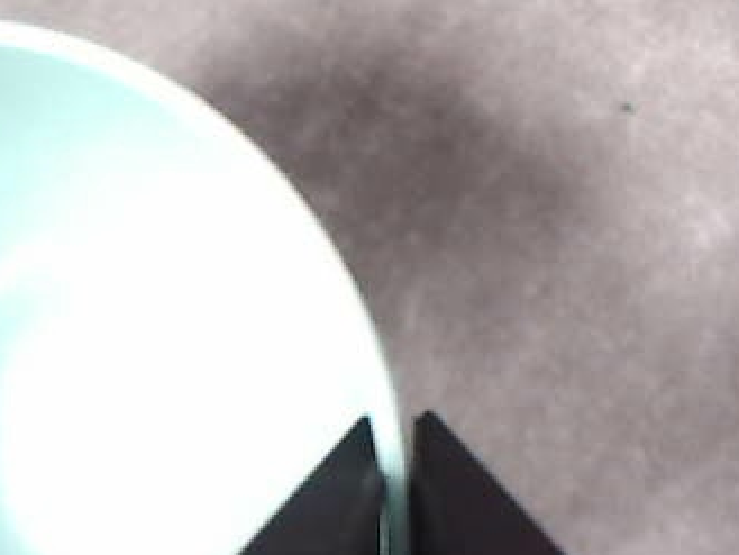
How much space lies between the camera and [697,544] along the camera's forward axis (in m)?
0.17

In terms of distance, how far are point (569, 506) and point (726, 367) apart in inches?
1.40

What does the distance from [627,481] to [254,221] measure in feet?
0.25

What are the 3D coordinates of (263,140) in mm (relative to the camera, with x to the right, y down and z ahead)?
(-20, -27, 195)

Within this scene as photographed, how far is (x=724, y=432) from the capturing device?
170 millimetres

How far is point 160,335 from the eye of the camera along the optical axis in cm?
17.4

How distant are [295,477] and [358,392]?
2.1cm

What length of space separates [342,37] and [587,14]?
0.153 ft

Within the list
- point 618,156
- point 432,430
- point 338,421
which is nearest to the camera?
point 432,430

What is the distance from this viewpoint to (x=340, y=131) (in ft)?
0.63

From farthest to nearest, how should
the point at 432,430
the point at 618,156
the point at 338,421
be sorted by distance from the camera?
the point at 618,156, the point at 338,421, the point at 432,430

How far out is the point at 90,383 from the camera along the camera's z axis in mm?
177

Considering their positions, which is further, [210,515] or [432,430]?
[210,515]

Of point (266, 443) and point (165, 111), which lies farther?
point (266, 443)

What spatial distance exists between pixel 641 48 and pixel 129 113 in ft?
0.31

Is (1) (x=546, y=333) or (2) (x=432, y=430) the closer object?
(2) (x=432, y=430)

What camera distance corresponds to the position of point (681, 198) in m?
0.17

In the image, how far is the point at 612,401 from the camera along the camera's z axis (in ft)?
0.57

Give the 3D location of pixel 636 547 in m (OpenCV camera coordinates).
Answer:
(0.045, 0.045, 0.172)

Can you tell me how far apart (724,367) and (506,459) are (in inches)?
1.58

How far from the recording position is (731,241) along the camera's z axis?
0.566 ft

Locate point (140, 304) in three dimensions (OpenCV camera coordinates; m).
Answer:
(-0.039, 0.004, 0.174)

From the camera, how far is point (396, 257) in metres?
0.19
